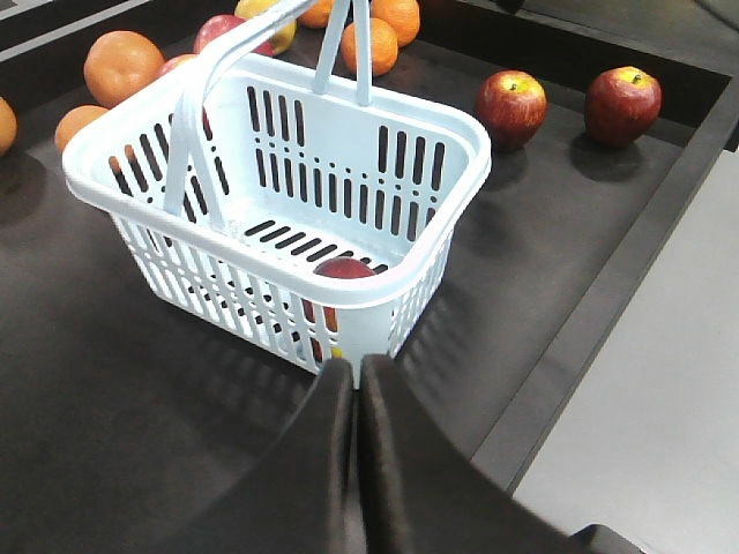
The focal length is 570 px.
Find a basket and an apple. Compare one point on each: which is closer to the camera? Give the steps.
Basket: pixel (231, 248), depth ≈ 32.7 cm
Apple: pixel (344, 268), depth ≈ 41.3 cm
Compare the depths: 32.7 < 41.3
Closer: basket
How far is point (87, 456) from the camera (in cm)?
39.6
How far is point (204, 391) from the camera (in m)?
0.43
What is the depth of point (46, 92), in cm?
71.8
